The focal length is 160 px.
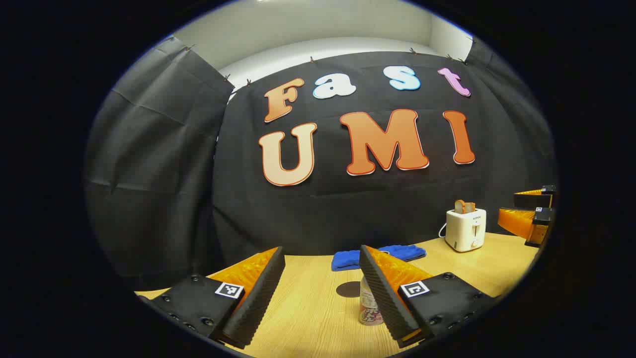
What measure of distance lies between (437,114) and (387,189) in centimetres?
58.2

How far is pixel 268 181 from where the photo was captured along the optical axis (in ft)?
2.377

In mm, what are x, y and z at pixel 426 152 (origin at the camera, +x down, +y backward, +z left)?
(-153, -588, -496)

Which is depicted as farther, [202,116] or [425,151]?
[202,116]

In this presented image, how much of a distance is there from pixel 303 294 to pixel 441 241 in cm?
64.5

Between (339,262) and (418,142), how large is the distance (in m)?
0.661

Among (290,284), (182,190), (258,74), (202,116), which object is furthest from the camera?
(258,74)

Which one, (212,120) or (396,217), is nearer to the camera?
(396,217)

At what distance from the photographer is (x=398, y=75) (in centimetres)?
66.3

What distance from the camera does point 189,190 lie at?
0.555 metres

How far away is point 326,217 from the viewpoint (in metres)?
0.652

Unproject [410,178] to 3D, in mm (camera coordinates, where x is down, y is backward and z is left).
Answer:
(-21, -595, -398)

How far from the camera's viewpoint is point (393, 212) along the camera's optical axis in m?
0.605

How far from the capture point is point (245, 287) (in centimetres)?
7.0

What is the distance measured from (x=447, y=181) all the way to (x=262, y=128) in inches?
40.90

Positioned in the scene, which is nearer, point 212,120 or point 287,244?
point 287,244

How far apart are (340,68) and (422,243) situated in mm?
1266

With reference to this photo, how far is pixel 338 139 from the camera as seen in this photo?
2.240 feet

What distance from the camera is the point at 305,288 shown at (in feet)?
1.217

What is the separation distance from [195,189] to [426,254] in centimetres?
102.7

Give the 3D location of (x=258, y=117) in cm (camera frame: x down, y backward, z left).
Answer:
(-46.9, -87.7, 37.3)

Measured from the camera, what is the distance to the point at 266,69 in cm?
111.3

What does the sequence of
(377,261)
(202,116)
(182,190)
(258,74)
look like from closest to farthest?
(377,261) → (182,190) → (202,116) → (258,74)
